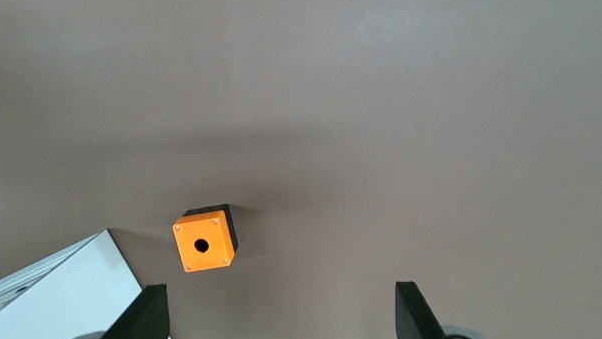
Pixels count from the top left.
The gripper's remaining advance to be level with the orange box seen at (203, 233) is 39.8 centimetres.
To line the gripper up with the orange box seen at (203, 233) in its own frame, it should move 13.9 centimetres left and 11.4 centimetres down.
